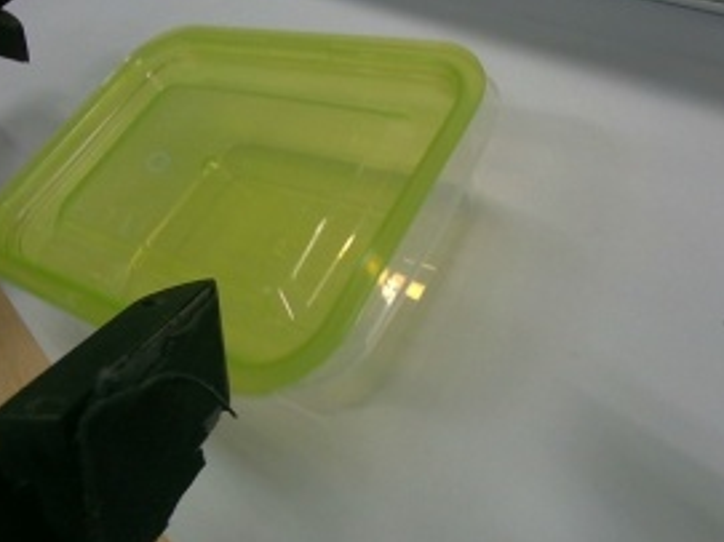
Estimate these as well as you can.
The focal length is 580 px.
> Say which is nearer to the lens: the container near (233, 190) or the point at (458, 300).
point at (458, 300)
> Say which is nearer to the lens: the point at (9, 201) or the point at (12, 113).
point at (9, 201)
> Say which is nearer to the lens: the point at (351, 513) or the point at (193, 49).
point at (351, 513)
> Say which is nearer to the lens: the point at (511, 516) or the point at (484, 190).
point at (511, 516)
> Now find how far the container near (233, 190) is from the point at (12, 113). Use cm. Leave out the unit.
19.8
